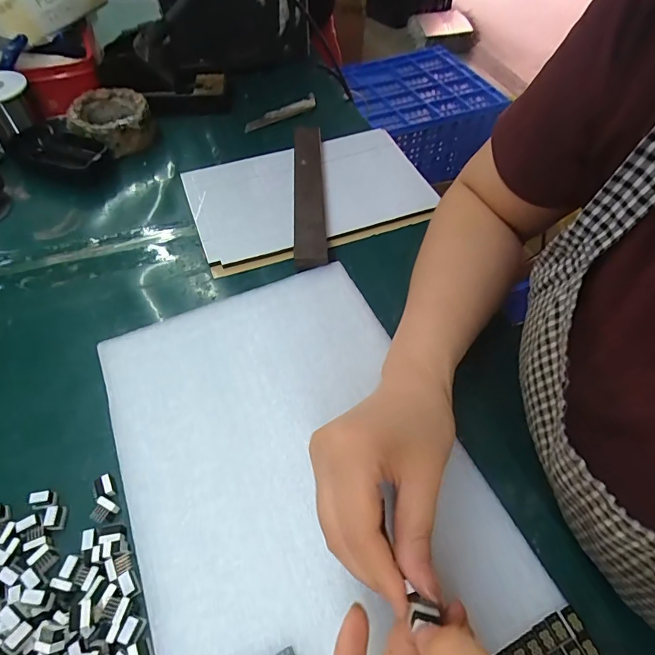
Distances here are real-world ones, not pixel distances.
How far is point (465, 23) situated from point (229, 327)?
2.661m

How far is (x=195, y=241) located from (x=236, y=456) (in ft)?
0.738

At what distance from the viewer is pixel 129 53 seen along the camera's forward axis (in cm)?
50.0

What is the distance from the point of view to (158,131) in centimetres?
50.4

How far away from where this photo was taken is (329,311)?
355 millimetres

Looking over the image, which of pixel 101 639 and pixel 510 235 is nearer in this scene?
pixel 101 639

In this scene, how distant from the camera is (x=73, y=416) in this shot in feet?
1.044

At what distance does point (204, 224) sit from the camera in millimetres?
419

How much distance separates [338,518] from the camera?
0.200 metres

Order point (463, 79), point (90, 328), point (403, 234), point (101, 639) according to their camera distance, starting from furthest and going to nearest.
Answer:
point (463, 79)
point (403, 234)
point (90, 328)
point (101, 639)

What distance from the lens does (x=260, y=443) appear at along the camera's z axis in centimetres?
29.0

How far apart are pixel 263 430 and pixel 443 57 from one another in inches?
56.44

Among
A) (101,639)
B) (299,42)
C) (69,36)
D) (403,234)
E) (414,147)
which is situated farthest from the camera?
(414,147)

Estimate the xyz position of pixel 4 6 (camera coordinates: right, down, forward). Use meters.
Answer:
(-0.347, -0.345, 0.466)

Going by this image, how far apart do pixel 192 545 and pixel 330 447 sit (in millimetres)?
115

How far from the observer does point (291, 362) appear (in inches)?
12.96

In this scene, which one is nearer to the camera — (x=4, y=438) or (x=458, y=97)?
(x=4, y=438)

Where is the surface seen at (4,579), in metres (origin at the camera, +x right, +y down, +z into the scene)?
(-0.184, 0.143, 0.247)

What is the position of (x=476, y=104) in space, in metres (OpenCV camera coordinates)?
(0.406, -0.609, 1.185)

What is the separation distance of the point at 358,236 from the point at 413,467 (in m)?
0.262

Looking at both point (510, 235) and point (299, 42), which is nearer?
point (510, 235)

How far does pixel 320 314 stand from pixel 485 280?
5.06 inches

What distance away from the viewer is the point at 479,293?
315 mm
